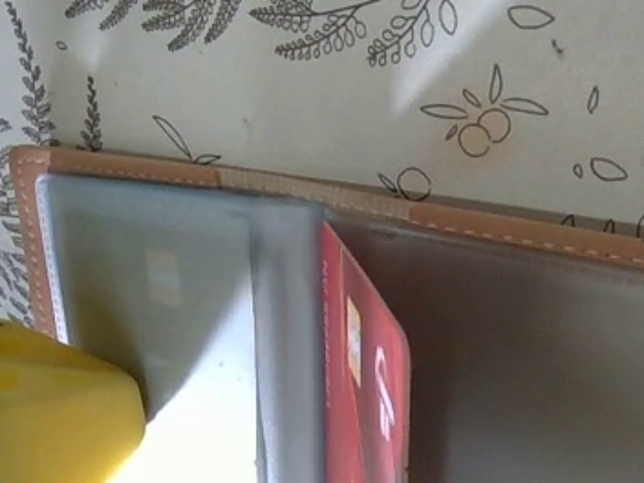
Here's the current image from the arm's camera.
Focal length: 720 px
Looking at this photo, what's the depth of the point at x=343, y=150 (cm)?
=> 12.2 cm
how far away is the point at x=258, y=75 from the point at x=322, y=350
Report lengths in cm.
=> 4.9 cm
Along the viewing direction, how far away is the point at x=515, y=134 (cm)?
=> 10.4 cm
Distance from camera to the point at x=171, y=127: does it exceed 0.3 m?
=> no
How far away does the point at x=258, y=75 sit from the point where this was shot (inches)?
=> 5.1 in
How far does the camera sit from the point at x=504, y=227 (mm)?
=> 105 mm
